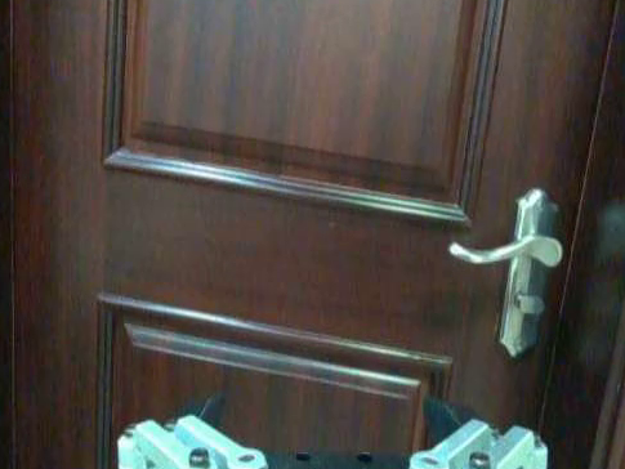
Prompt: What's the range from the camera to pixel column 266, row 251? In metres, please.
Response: Around 0.515 metres.

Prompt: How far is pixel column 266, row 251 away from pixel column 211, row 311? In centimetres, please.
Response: Around 9.1 centimetres.

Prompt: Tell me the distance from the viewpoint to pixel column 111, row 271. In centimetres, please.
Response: Around 53.1 centimetres.

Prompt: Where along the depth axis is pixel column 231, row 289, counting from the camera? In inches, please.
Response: Around 20.5 inches.

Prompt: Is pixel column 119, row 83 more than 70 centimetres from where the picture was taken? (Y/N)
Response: N.

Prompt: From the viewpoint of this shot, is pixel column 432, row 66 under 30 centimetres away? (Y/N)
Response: N.

